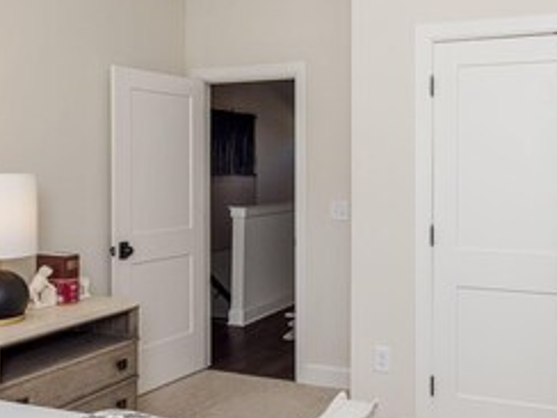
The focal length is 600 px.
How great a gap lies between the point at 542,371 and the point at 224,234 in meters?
4.04

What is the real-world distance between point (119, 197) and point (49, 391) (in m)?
1.25

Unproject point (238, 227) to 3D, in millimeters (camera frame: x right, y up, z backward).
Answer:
(-286, -139, -5302)

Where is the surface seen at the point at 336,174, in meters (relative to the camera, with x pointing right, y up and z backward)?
(0.40, 0.22, -3.75)

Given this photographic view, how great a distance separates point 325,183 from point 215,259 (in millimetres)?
2535

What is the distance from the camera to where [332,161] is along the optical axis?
3.76 metres

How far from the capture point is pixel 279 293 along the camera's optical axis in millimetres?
5878

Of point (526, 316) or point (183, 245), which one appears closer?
point (526, 316)

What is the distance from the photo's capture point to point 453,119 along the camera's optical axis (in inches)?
108

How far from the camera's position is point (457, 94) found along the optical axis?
8.91 ft

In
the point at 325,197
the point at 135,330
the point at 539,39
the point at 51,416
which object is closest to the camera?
the point at 51,416

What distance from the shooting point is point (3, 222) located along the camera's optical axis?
9.18 feet

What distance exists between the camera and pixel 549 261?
8.38ft

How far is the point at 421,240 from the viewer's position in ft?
9.28

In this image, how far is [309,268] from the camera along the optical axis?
3.90 meters

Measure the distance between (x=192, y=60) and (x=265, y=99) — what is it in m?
2.42

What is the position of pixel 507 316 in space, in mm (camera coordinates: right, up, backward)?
(1084, -499, -2676)

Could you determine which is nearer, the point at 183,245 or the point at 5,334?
the point at 5,334

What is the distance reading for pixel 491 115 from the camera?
8.67 ft

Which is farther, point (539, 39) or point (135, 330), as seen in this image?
point (135, 330)

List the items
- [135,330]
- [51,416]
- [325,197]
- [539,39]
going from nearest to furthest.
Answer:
[51,416] → [539,39] → [135,330] → [325,197]

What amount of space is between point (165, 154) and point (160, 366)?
1.31 m

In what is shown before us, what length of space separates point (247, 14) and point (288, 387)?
242cm
